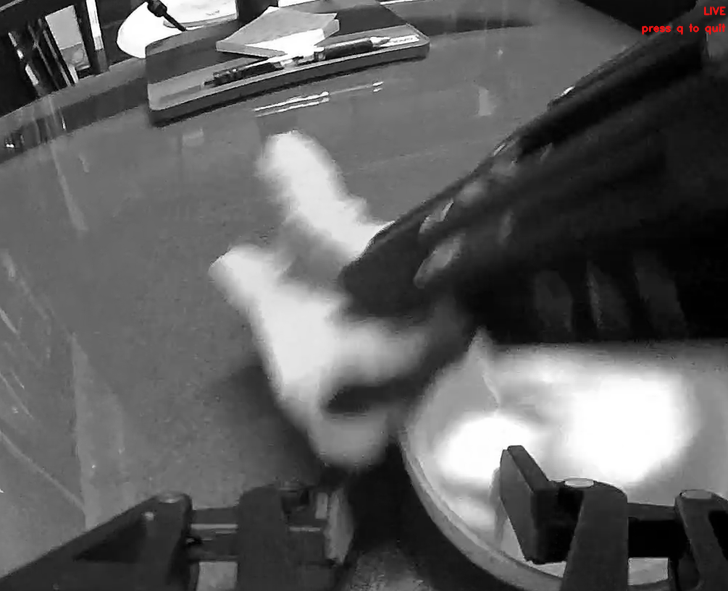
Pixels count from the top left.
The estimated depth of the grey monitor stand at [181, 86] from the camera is thirty-seven centimetres.
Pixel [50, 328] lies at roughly twenty-three centimetres from the camera.
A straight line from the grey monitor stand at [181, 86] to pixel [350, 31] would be fifteen centimetres long.
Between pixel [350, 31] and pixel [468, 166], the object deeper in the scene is pixel [350, 31].
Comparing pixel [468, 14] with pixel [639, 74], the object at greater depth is pixel [468, 14].
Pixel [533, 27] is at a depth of forty-five centimetres.
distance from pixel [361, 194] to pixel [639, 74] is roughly twenty centimetres
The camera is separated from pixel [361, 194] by twenty-eight centimetres.
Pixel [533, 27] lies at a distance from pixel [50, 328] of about forty-seven centimetres.
